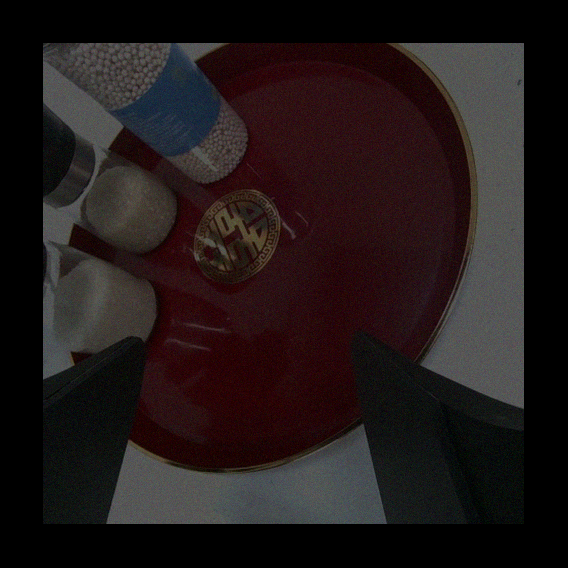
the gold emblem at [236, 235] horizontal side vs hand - Left
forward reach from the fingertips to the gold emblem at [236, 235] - 13.0 cm
